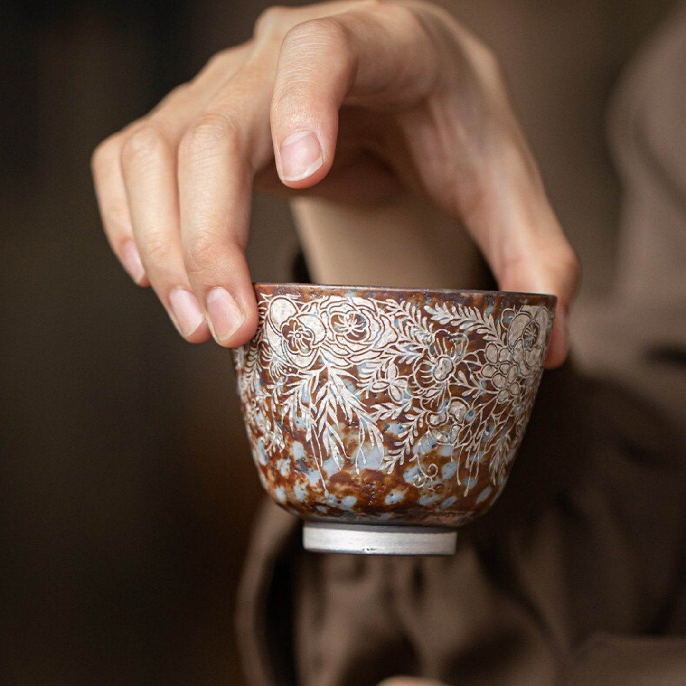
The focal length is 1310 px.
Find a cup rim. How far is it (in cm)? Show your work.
Position in the image: (405, 289)
Opposite edges: (252, 283), (557, 297)
Span in the image = sqrt((557 - 252)^2 + (297 - 283)^2) = 305 px
Actual span: about 7.0 cm
Distance from the camera = focal length * actual span / span in the image = 1310 * 7.0 / 305 = 30.1 cm
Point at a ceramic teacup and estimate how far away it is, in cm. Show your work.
Position in the image: (388, 408)
Opposite edges: (251, 446), (542, 363)
Span in the image = sqrt((542 - 251)^2 + (446 - 363)^2) = 303 px
Actual span: about 7.2 cm
Distance from the camera = focal length * actual span / span in the image = 1310 * 7.2 / 303 = 31.1 cm
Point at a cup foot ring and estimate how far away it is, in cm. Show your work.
Position in the image: (378, 539)
Opposite edges: (302, 536), (456, 542)
Span in the image = sqrt((456 - 302)^2 + (542 - 536)^2) = 154 px
Actual span: about 3.9 cm
Distance from the camera = focal length * actual span / span in the image = 1310 * 3.9 / 154 = 33.2 cm
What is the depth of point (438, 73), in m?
0.393
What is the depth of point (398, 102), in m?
0.393
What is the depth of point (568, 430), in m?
0.426
